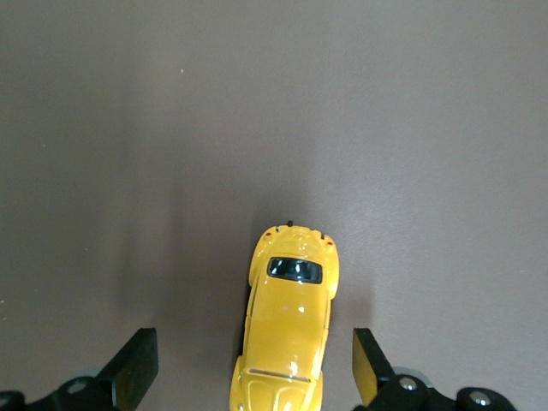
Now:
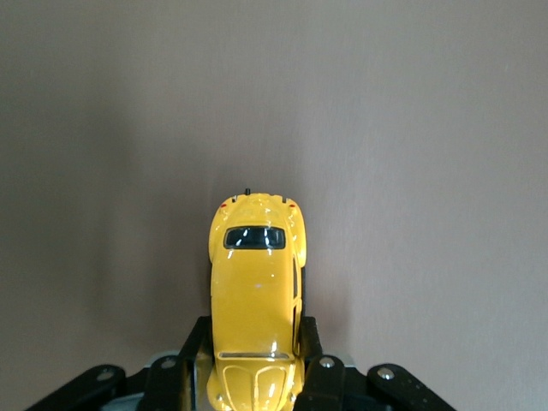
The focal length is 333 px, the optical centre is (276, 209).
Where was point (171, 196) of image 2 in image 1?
[203, 370]
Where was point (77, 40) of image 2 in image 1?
[129, 222]
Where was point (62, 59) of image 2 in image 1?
[115, 238]
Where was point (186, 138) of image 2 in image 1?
[220, 318]
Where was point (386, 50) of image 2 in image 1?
[409, 250]
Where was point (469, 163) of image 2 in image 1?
[481, 362]
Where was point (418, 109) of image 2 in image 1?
[435, 307]
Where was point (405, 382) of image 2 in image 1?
on the gripper
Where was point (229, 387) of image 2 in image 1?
moved
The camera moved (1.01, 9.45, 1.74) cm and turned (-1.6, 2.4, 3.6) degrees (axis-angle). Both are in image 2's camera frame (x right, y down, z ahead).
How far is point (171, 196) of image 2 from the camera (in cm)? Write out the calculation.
Same point in image 1: (203, 370)
Lens distortion: small
Corrected for the turn = (203, 370) rotated by (1.6, -2.4, -3.6) degrees = (199, 365)
Disparity in y = 365 - 196 = 169 px
Pixels from centre = 365 - 209 = 156 px
Depth = (focal length * move down - pixels from centre * move ahead) / disparity = (333 * 9.45 - 156 * 1.74) / 169 = (3146.85 - 271.44) / 169 = 2875.41 / 169 = 17.0 cm
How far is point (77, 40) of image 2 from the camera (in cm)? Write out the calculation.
Same point in image 1: (129, 222)
Lens distortion: small
Corrected for the turn = (129, 222) rotated by (1.6, -2.4, -3.6) degrees = (113, 223)
Disparity in y = 223 - 40 = 183 px
Pixels from centre = 223 - 209 = 14 px
Depth = (focal length * move down - pixels from centre * move ahead) / disparity = (333 * 9.45 - 14 * 1.74) / 183 = (3146.85 - 24.36) / 183 = 3122.49 / 183 = 17.1 cm
